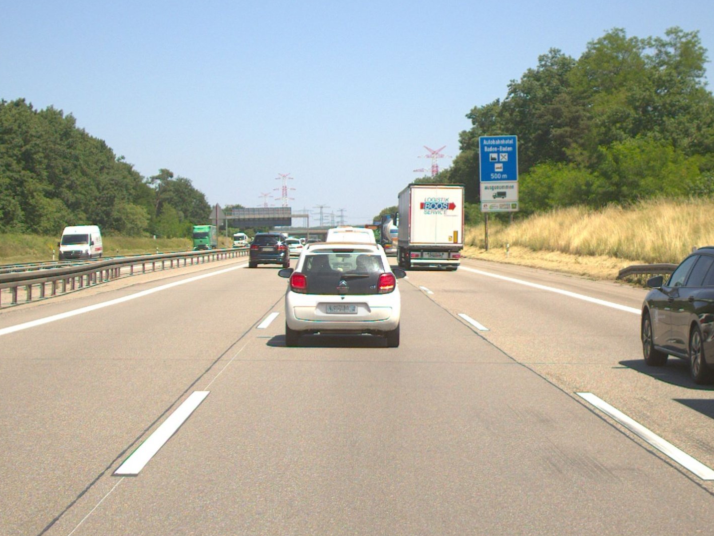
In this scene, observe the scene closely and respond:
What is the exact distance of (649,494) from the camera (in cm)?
1052

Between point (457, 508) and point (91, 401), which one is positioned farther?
point (91, 401)

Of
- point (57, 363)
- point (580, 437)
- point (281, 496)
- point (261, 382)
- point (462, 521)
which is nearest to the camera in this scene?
point (462, 521)

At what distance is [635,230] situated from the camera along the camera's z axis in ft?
255

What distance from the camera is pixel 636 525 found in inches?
371

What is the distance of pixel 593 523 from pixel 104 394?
808 cm

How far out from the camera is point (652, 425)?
1424 centimetres

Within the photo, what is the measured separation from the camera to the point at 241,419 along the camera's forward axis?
14.5 m

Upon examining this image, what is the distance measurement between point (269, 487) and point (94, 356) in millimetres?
11151

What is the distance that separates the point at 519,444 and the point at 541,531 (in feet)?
12.9

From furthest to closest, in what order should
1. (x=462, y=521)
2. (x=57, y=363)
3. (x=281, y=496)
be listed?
(x=57, y=363)
(x=281, y=496)
(x=462, y=521)

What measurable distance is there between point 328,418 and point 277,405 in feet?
3.71

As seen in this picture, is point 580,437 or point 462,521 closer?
point 462,521

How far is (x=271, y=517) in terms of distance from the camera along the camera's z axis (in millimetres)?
9392

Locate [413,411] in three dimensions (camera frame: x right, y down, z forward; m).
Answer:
(0.50, 1.27, 15.29)

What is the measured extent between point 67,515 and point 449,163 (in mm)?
70008

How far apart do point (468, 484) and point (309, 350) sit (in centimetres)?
1200

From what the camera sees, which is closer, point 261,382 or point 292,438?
point 292,438

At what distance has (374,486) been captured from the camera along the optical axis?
35.0 feet

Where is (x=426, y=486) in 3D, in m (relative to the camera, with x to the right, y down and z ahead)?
(0.43, 1.35, 10.73)

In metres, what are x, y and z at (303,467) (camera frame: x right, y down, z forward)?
(-0.36, 1.34, 11.61)

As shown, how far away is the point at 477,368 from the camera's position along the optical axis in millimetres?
20415

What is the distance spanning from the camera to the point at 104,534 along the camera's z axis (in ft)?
29.5
